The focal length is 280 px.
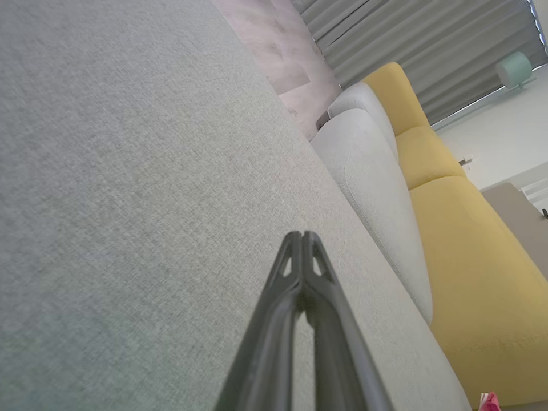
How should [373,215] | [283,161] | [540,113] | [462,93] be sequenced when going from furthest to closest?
[462,93] > [540,113] > [373,215] > [283,161]

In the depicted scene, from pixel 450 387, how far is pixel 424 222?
93.5cm

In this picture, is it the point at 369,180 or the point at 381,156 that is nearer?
the point at 369,180

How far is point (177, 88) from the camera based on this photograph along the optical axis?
21.4cm

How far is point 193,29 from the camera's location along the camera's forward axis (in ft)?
0.93

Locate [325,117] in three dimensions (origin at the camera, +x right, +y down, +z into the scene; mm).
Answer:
(352, -595, 1888)

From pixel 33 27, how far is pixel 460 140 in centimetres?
298.7

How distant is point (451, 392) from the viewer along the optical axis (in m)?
0.42

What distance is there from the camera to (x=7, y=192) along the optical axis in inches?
4.42

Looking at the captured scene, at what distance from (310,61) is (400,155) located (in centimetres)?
120.1

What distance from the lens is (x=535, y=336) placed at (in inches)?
24.07

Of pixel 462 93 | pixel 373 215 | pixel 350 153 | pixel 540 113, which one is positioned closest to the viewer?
pixel 373 215

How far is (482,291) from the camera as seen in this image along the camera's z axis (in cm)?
77.7

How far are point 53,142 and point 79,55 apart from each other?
6.4cm

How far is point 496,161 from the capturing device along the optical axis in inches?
71.64

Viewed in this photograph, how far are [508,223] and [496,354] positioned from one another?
982mm

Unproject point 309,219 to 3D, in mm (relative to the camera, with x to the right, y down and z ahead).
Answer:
(36, 14, 278)

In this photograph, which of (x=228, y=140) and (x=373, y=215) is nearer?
(x=228, y=140)

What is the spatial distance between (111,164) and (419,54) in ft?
12.10

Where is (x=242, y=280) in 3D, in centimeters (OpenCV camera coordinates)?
(-2.0, 4.8, 17.7)

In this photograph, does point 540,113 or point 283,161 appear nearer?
point 283,161

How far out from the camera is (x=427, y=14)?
2.79 metres

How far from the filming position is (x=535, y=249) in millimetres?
1112
